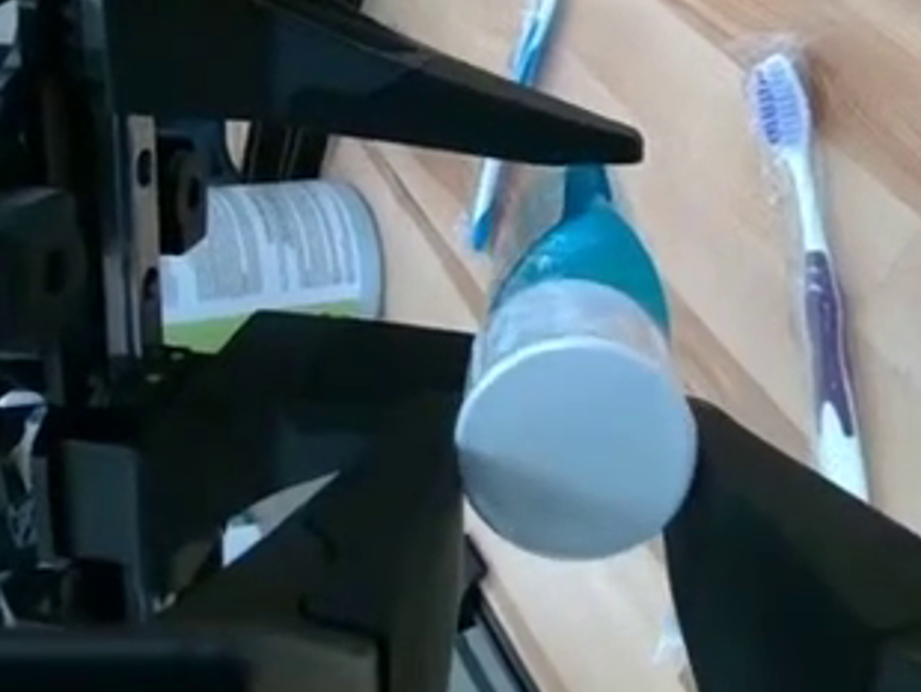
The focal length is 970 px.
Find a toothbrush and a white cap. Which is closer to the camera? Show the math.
Toothbrush: at (776, 87), depth ≈ 31.4 cm
White cap: at (571, 420), depth ≈ 8.9 cm
Comparison: 8.9 < 31.4
Closer to the camera: white cap
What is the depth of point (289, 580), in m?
0.07
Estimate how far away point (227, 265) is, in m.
0.53
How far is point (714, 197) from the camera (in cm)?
35.7
